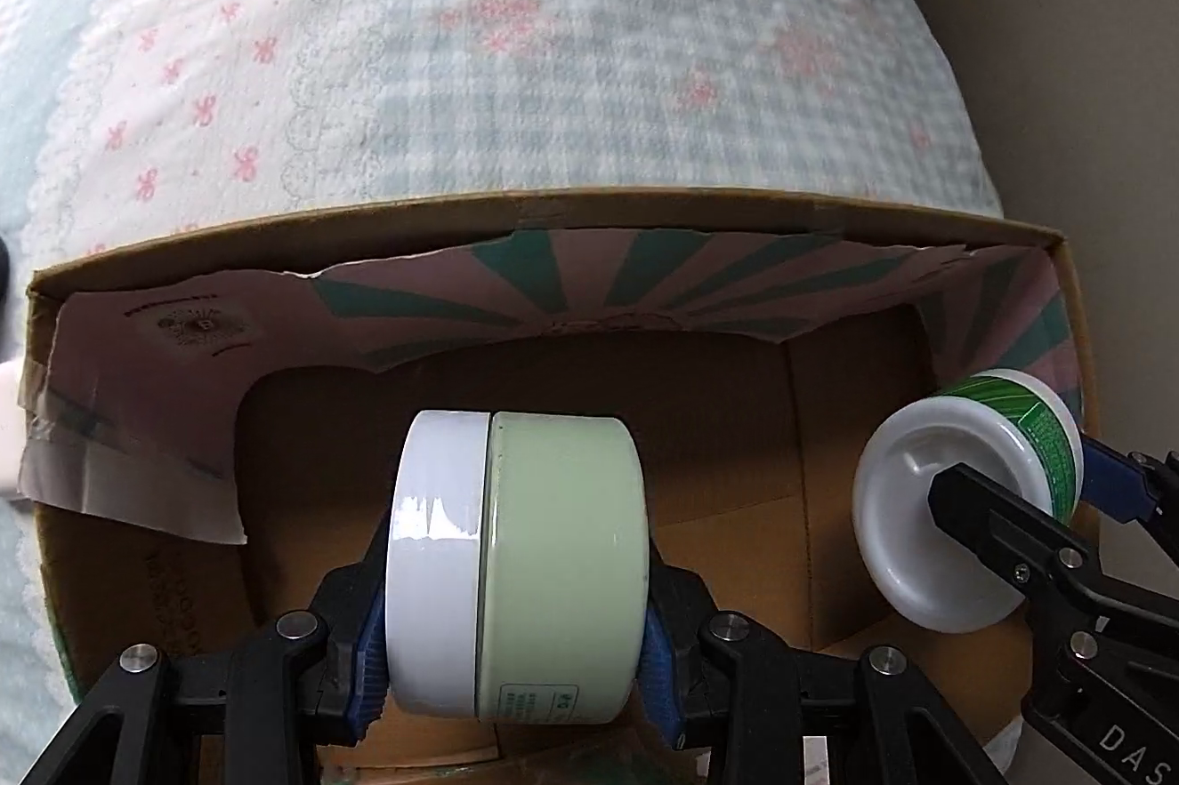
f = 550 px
1. Do you know how wide the white round cap seen at (437,508) is? Report lengths in centimetres. Just the number.
1.5
2. Is the bedsheet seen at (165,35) or is the white round cap seen at (437,508) the farther one from the camera?
bedsheet
